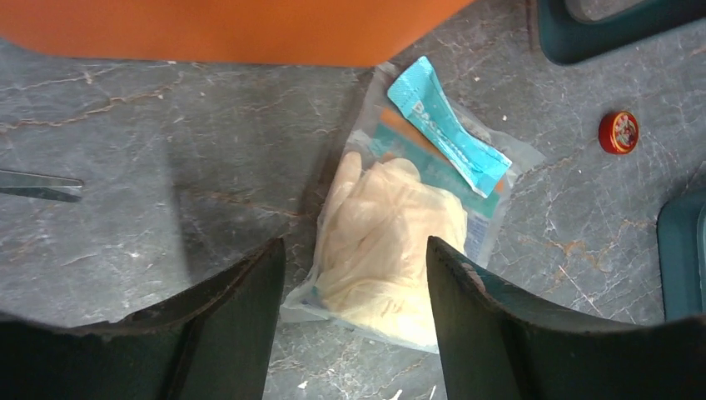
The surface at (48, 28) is 30mm above the table.
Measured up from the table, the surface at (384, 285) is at 15mm.
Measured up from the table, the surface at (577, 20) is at 31mm.
